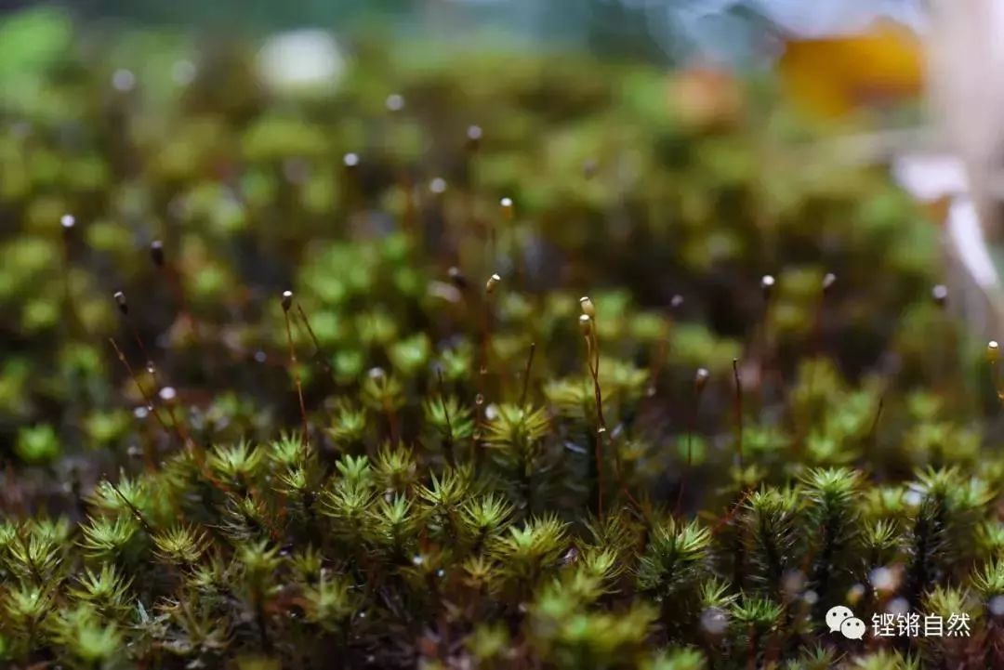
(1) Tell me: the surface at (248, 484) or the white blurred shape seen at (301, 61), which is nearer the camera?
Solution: the surface at (248, 484)
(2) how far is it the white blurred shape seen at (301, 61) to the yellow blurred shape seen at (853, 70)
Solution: 144 mm
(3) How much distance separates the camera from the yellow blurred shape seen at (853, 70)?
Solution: 317 mm
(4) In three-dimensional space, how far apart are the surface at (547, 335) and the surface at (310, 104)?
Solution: 108 mm
